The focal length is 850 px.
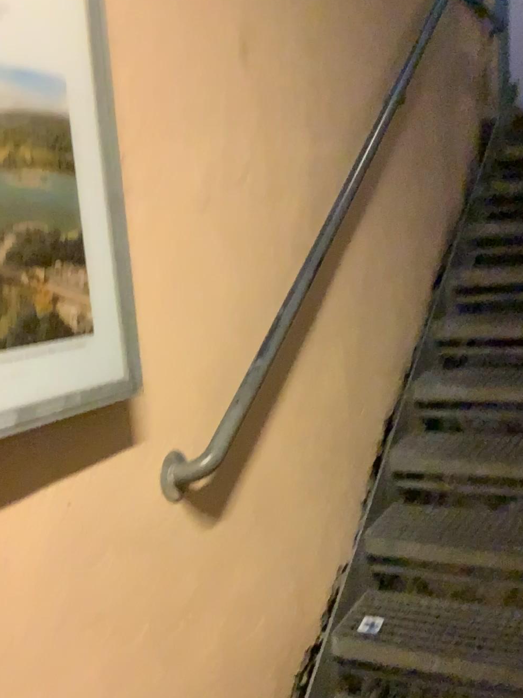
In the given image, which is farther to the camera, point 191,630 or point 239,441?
point 239,441

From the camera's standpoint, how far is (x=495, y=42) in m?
4.45

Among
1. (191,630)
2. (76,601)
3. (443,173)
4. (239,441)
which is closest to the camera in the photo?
(76,601)

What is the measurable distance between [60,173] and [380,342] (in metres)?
1.55

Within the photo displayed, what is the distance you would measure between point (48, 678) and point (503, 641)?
1.21 m

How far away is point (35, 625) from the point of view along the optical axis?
129 centimetres

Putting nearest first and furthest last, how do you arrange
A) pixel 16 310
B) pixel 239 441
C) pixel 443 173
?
pixel 16 310
pixel 239 441
pixel 443 173

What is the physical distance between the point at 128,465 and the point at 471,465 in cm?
134

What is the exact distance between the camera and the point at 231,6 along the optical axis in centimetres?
187

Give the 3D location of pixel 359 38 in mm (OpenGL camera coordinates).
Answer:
(299, 939, -2610)

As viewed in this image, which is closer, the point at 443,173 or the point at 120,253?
the point at 120,253

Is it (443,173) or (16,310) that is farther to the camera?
(443,173)

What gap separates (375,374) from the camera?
8.61 feet

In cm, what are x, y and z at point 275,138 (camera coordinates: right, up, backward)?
(4, 51, -208)

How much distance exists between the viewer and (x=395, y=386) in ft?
9.13

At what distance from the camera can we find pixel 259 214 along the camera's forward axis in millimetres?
1991

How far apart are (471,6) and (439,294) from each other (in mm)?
1535

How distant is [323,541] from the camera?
7.44 feet

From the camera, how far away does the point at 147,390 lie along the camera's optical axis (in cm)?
156

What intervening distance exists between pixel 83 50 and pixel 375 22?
1.66 metres

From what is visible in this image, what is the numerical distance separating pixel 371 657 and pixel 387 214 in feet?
4.60

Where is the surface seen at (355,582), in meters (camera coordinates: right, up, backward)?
(0.26, -0.64, -2.29)

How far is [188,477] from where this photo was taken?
1651mm
